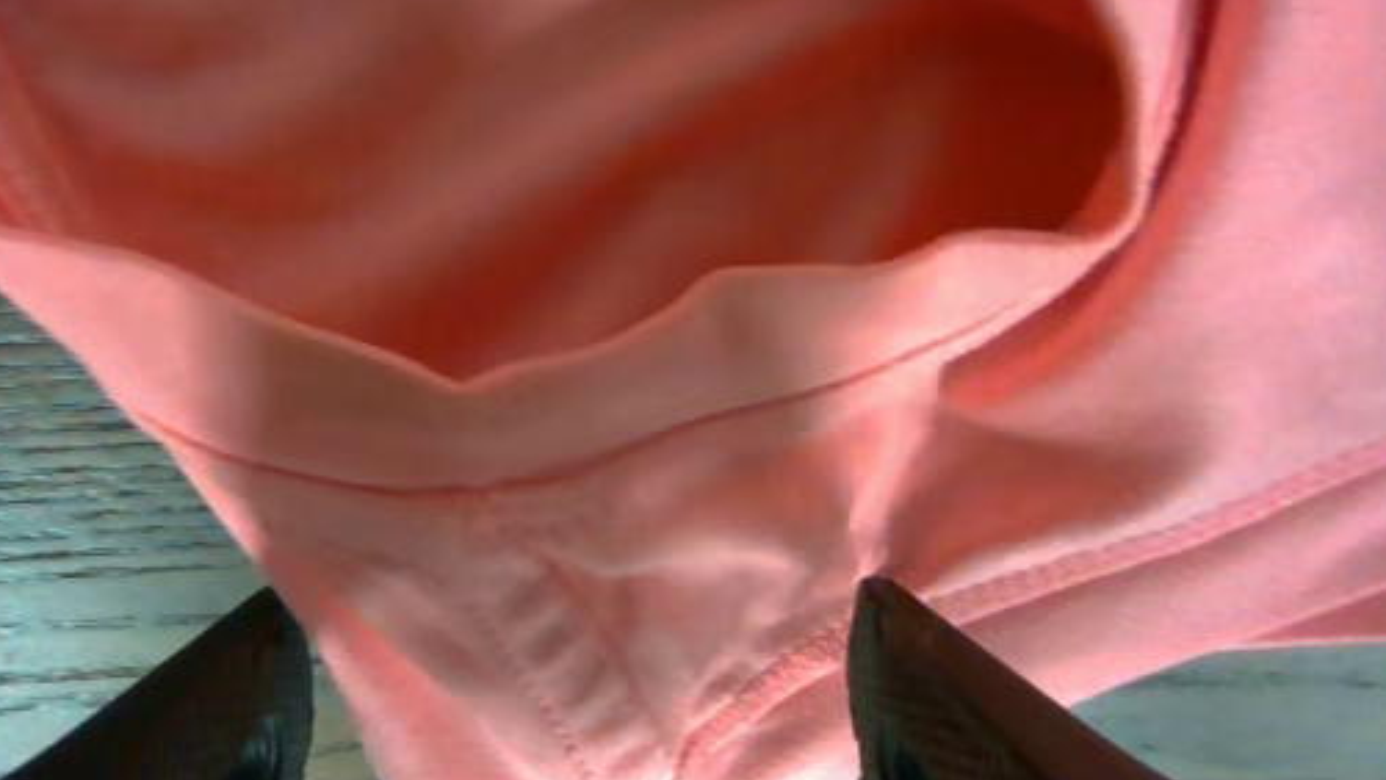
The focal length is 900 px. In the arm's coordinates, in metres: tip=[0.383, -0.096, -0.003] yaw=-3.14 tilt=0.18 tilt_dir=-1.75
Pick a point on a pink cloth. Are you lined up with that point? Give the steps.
Pink cloth: at (704, 211)
Spot straight below the gripper: (576, 629)
Gap right in the picture ≈ 0.012 m
Gap up in the picture ≈ 0.045 m
Picture right, in the arm's axes = (cos(yaw), sin(yaw)) = (cos(-3.14), sin(-3.14)) = (-1.000, -0.002)
Picture up, in the arm's axes = (-sin(yaw), cos(yaw)) = (0.002, -1.000)
Move = gap right × picture right + gap up × picture up = 0.012 × (-1.000, -0.002) + 0.045 × (0.002, -1.000) = (-0.012, -0.045) m
Goal = tip + move = (0.383, -0.096) + (-0.012, -0.045) = (0.371, -0.141) m
Length of the move = √((-0.012)² + (-0.045)²) = 0.047 m
Lined up (within 0.02 m)? 0.047 ≥ 0.02, so no
